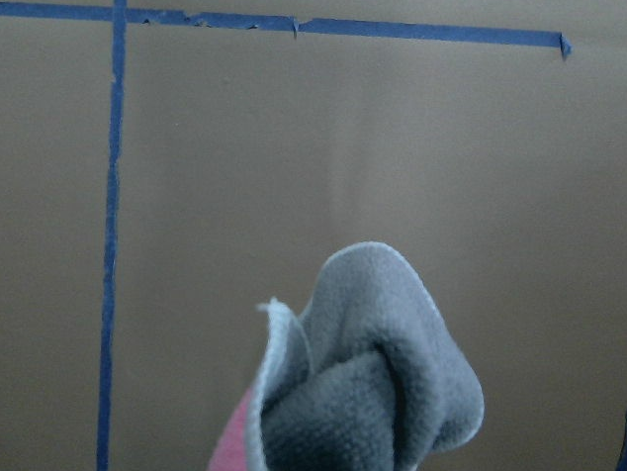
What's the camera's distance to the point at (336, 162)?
324 mm
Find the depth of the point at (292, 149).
325 mm
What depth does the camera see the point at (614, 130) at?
309 mm
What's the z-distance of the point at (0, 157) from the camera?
339 mm
